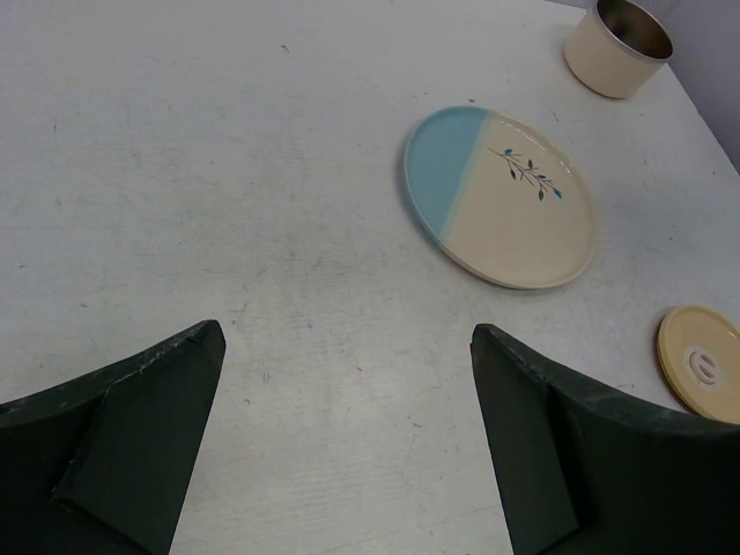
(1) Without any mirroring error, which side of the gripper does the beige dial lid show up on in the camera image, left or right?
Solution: right
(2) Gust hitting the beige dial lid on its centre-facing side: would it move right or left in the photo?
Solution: right
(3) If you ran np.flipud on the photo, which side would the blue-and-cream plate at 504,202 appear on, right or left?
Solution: right
